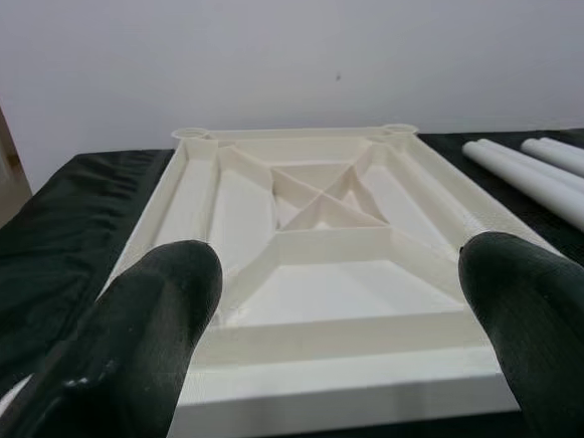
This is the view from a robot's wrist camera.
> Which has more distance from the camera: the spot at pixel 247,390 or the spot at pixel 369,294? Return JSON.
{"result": "spot at pixel 369,294"}
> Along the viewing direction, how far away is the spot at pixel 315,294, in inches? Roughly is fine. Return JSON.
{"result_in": 12}
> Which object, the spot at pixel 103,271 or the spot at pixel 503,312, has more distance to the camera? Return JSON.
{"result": "spot at pixel 103,271"}
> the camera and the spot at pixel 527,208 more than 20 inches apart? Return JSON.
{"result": false}
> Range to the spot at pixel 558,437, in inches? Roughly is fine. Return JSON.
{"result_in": 3}
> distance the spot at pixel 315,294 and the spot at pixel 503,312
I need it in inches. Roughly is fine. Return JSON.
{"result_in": 9}
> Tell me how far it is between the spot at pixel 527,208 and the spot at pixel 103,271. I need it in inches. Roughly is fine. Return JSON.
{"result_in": 17}
